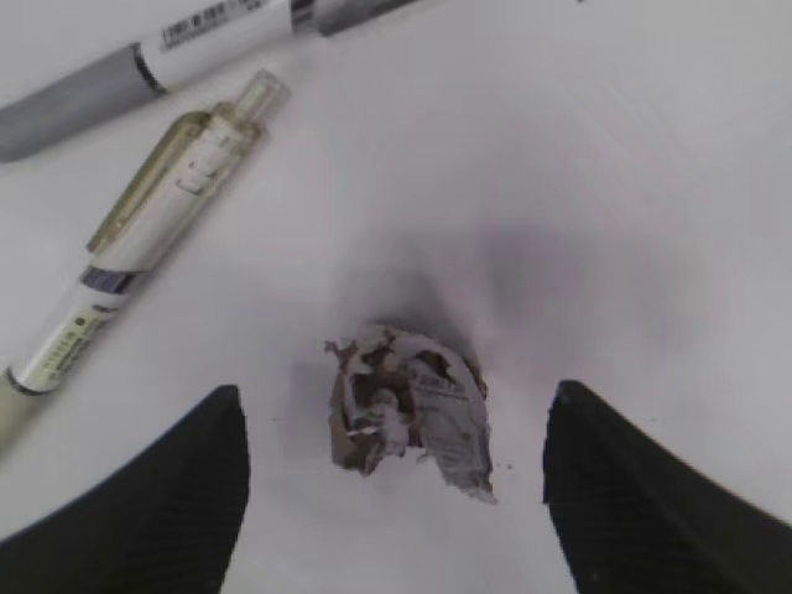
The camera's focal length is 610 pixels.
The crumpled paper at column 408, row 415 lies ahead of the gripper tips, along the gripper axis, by 0.5 inches.
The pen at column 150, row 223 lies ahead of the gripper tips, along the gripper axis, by 1.2 inches.
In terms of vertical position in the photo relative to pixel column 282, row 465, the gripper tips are further up.
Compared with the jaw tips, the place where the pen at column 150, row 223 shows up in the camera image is higher.
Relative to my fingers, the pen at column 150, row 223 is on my left.
